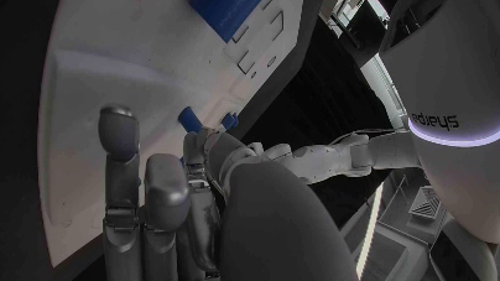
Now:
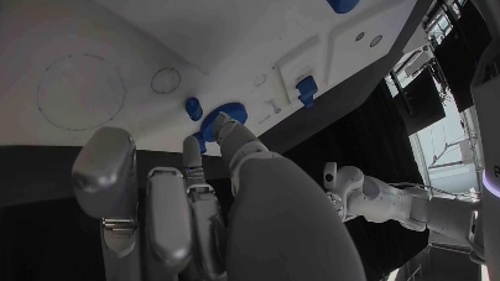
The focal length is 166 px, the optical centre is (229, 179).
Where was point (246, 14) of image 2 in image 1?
[170, 145]
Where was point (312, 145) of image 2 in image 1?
[271, 111]
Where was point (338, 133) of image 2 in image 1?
[292, 90]
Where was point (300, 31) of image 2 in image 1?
[206, 110]
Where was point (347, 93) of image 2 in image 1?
[275, 80]
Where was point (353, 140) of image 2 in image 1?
[307, 92]
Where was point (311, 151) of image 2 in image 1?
[271, 117]
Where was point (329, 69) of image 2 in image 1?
[242, 97]
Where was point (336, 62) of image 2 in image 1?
[244, 92]
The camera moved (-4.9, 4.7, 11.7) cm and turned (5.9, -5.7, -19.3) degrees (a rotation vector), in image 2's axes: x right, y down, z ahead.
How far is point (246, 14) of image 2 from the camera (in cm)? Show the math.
Same point in image 1: (170, 145)
Lens distortion: too large to triangulate
Depth by eye ≈ 7.9 cm
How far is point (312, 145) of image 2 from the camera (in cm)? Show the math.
Same point in image 1: (271, 111)
Lens distortion: too large to triangulate
Depth by eye ≈ 112.2 cm
